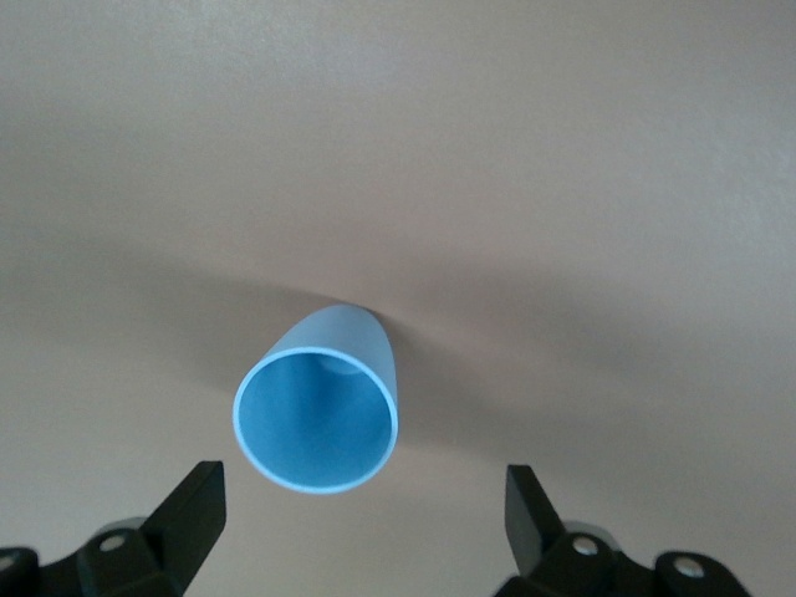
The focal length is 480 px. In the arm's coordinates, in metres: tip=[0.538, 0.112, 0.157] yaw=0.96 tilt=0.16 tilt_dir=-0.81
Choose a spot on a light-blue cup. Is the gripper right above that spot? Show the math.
Light-blue cup: pixel (316, 404)
Where the gripper would land: (382, 380)
Error right in the image ~ -0.044 m
Error up in the image ~ -0.040 m
Image right, in the arm's axes = (cos(yaw), sin(yaw)) = (cos(0.96), sin(0.96)) = (0.574, 0.819)
Image up, in the arm's axes = (-sin(yaw), cos(yaw)) = (-0.819, 0.574)
Move = error right * image right + error up * image up = -0.044 * (0.574, 0.819) + (-0.040) * (-0.819, 0.574) = (0.008, -0.059) m
Target = tip + move = (0.538, 0.112) + (0.008, -0.059) = (0.546, 0.053) m
Distance to move = sqrt(0.008**2 + (-0.059)**2) = 0.060 m
Lined up (within 0.02 m)? 0.060 >= 0.02, so no
